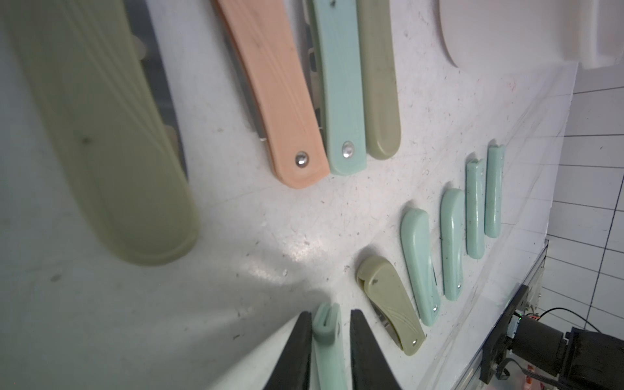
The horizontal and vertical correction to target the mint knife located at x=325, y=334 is 0.1cm to the right and 0.6cm down.
